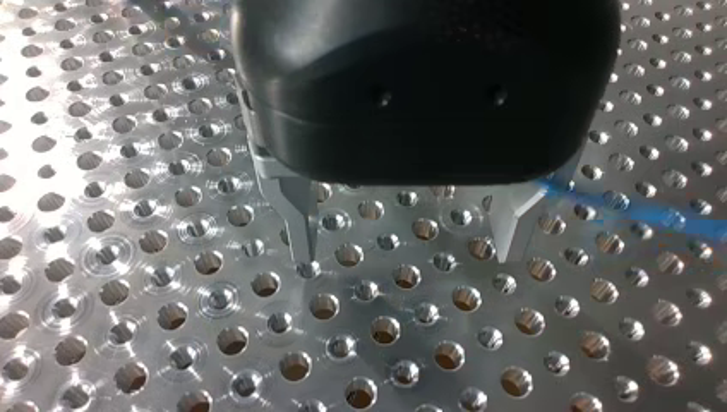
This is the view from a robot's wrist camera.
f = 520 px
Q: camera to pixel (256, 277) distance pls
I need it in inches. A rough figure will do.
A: 7 in
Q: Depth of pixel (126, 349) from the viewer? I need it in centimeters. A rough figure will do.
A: 15 cm
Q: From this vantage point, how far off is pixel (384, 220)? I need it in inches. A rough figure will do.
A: 7 in
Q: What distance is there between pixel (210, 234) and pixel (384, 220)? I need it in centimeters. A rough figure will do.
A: 6 cm
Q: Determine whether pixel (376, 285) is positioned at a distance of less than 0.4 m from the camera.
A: yes
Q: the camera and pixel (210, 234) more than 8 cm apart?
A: yes
